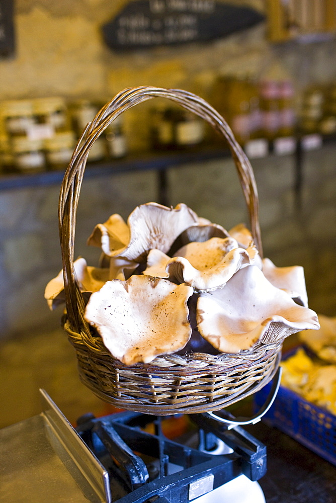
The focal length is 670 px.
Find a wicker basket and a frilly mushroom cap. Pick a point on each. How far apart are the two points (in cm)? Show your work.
Wicker basket: pixel (164, 370), depth ≈ 71.1 cm
Frilly mushroom cap: pixel (250, 313), depth ≈ 76.2 cm
Gap across the image ≈ 11.2 cm
Depth gap = 76.2 − 71.1 = 5.1 cm
Straight-line distance = √(gap across the image² + depth gap²) = √(11.2² + 5.1²) = 12.3 cm
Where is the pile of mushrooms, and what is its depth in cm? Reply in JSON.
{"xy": [183, 287], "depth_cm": 74.2}
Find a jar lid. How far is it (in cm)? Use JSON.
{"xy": [48, 104], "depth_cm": 147.2}
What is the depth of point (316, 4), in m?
1.95
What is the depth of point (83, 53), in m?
1.66
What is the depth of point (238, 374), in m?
0.74
